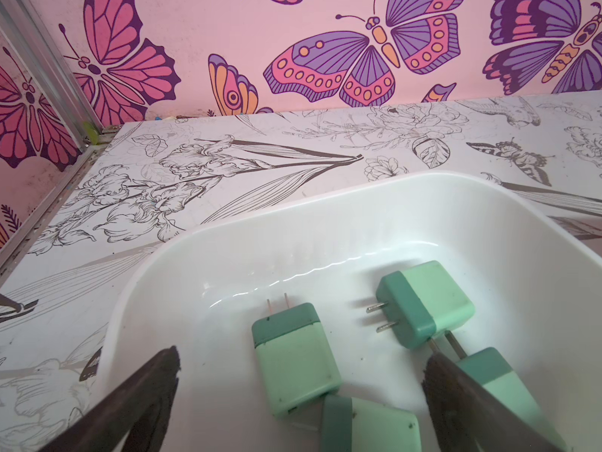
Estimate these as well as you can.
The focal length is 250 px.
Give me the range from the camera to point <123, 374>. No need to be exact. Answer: 113 mm.
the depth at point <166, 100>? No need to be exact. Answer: 413 mm.
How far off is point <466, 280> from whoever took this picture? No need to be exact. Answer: 196 mm.
